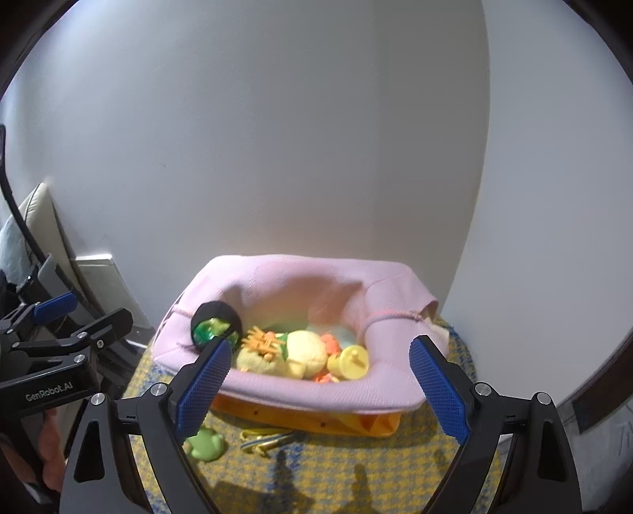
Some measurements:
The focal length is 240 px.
Operator: Please compare the spot at (325, 372) and the spot at (114, 260) and say which is nearer to the camera.
Robot: spot at (325, 372)
Operator: Where along the depth axis is the spot at (378, 123), counting from the camera? In millimeters, please. Roughly is fine. Number only.
Robot: 319
Operator: please estimate depth for the spot at (234, 218)
In millimeters, please. Roughly is fine. Number only.
Robot: 403
Operator: How far are the spot at (191, 148) and the spot at (114, 260) from each other? In millimeters, please. Roughly is fine. Number only.
Robot: 462
